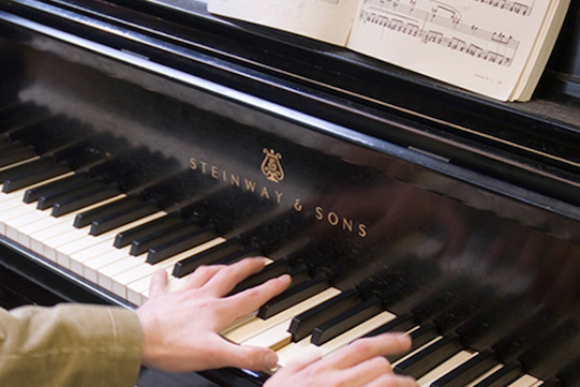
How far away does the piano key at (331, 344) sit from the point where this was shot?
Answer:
Approximately 1.37m
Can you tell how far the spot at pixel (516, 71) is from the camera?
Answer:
Approximately 1.30m
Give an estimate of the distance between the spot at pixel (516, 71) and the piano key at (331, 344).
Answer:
Approximately 0.33m
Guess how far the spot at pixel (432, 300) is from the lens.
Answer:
Approximately 1.39m
